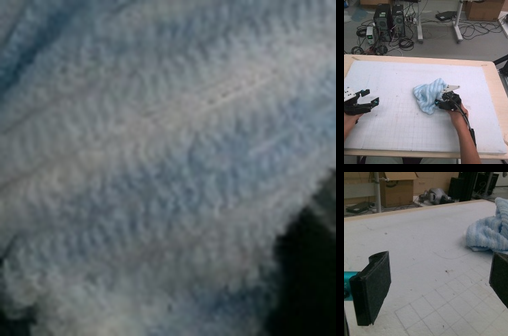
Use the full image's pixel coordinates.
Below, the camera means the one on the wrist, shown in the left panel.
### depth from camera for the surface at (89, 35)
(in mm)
Around 79 mm

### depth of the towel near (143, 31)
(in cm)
Around 7.7 cm

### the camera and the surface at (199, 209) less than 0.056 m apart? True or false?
False

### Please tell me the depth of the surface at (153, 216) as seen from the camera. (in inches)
Around 3.1 in

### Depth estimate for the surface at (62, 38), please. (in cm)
Around 8.1 cm

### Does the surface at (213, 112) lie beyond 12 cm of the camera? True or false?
False

